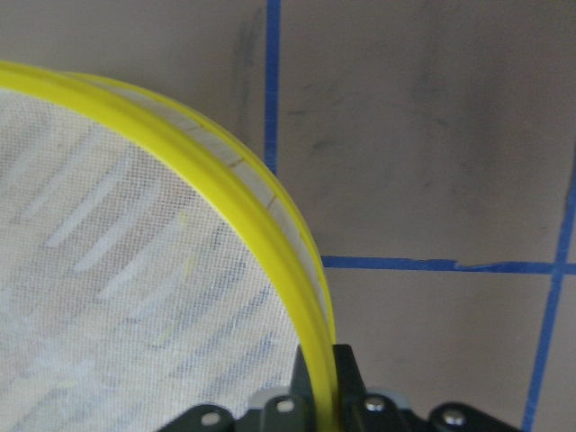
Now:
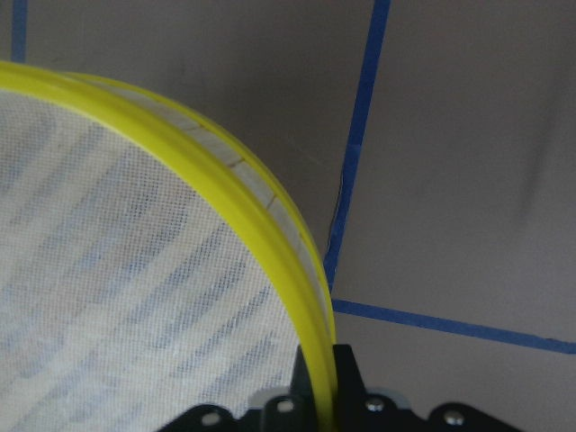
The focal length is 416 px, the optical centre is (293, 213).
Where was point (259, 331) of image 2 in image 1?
moved
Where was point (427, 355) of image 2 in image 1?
out of view
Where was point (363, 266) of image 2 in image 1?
out of view
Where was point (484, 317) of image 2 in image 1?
out of view
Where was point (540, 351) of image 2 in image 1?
out of view
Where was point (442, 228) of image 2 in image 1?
out of view
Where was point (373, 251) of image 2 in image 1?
out of view
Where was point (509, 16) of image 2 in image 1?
out of view
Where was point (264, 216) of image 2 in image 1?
moved
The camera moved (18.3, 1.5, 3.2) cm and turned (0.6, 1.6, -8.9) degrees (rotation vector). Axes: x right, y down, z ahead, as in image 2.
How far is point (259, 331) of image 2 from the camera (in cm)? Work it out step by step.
Same point in image 1: it moved, so can't triangulate
Depth ≈ 14.7 cm
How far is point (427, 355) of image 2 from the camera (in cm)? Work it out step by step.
Same point in image 1: out of view, so can't triangulate
Depth ≈ 31.5 cm
